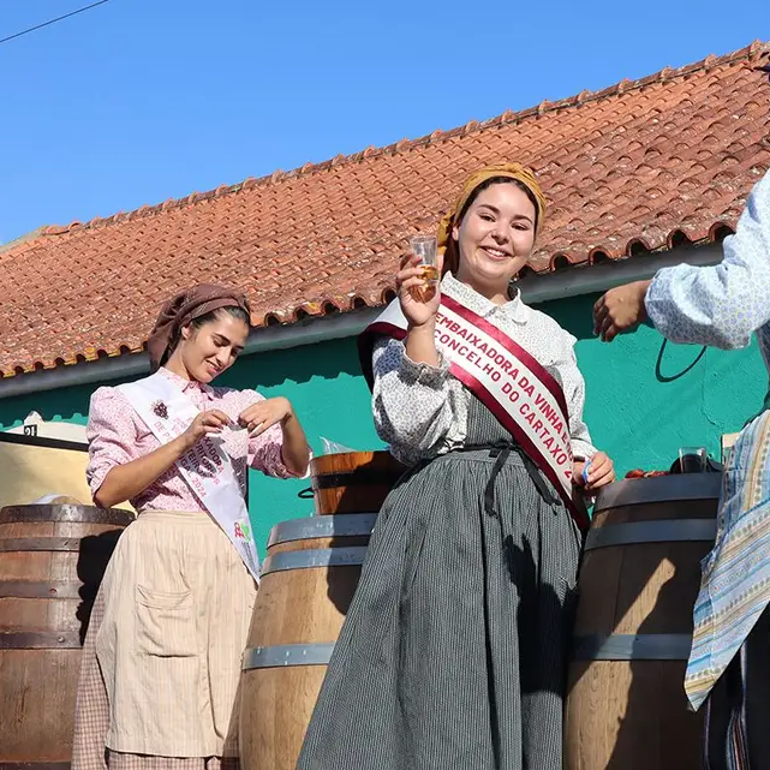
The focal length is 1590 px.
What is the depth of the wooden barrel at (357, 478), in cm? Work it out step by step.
Endpoints: (311, 470), (404, 470)
Real size ≈ 24.1 cm
Size in the image = 404 - 311 = 93 px
Distance = focal length * real size / size in the image = 1590 * 24.1 / 93 = 412.0 cm
